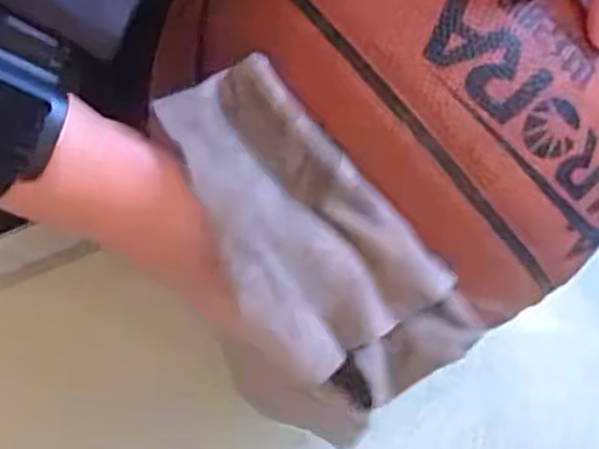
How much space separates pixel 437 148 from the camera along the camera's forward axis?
1.017ft

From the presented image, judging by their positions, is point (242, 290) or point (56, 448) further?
point (56, 448)

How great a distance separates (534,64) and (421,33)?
4.4cm

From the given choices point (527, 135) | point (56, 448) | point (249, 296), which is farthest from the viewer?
point (56, 448)

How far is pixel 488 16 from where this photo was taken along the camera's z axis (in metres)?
0.31

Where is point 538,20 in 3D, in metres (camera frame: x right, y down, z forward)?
(0.089, -0.076, 0.319)

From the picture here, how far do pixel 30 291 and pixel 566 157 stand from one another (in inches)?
13.89

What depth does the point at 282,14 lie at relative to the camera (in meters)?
0.33

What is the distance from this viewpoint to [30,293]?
532mm

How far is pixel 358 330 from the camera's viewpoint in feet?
0.99

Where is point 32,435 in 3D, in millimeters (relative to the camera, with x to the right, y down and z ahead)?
(-174, 138, 522)

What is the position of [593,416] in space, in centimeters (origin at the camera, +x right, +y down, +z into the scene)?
(16.6, 11.0, 49.5)

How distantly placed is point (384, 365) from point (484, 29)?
12.9cm

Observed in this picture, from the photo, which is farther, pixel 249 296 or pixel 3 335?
pixel 3 335

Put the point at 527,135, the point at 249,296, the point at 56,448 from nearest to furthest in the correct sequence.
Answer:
the point at 249,296
the point at 527,135
the point at 56,448

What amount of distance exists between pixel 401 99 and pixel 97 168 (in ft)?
0.88

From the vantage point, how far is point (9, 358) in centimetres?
52.4

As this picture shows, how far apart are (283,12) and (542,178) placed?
119 mm

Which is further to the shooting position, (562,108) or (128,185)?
(128,185)

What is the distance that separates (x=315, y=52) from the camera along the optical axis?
0.33 metres

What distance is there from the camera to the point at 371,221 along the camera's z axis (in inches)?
12.11

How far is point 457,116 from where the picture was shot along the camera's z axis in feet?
1.01

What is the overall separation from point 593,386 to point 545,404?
0.03m
